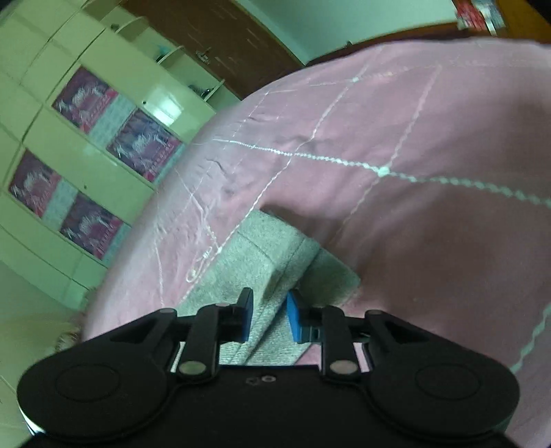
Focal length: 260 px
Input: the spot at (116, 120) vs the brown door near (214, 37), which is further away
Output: The brown door near (214, 37)
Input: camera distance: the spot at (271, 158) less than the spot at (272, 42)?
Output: Yes
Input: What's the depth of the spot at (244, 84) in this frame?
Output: 2.28 m
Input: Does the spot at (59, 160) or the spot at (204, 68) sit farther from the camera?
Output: The spot at (204, 68)
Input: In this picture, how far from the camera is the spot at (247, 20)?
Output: 2.01 m
